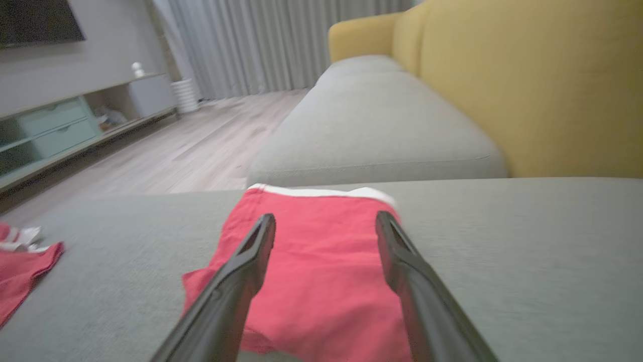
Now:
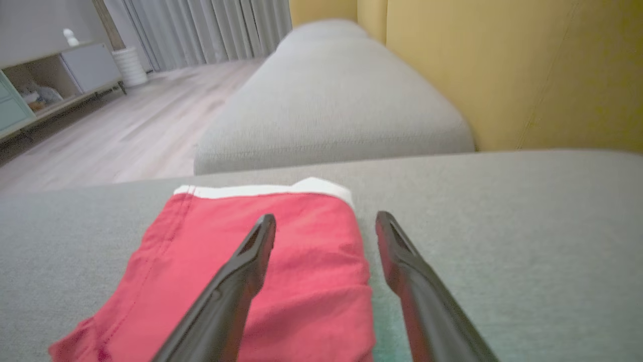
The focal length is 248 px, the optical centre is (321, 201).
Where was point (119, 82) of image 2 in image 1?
[174, 109]
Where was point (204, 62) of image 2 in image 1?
[248, 93]
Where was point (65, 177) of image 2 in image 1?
[125, 189]
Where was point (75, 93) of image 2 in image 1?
[136, 117]
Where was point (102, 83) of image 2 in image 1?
[160, 109]
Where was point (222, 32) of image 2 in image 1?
[267, 66]
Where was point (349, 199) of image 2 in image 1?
[395, 206]
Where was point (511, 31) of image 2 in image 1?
[540, 69]
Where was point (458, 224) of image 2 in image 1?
[488, 235]
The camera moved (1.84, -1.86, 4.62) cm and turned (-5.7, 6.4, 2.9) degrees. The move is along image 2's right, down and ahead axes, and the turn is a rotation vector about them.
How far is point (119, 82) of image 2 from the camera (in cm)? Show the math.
Same point in image 1: (174, 109)
Lens distortion: small
With the camera's turn undone = (174, 109) rotated by (5.7, -6.4, -2.9) degrees = (120, 80)
Disparity in y = 80 - 82 = -2 px, too small to triangulate
Depth by eye ≈ 234.9 cm
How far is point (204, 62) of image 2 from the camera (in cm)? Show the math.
Same point in image 1: (248, 93)
Lens distortion: small
With the camera's turn undone = (248, 93) rotated by (5.7, -6.4, -2.9) degrees = (205, 62)
Disparity in x = 205 - 204 = 1 px, too small to triangulate
Depth by eye ≈ 317.4 cm
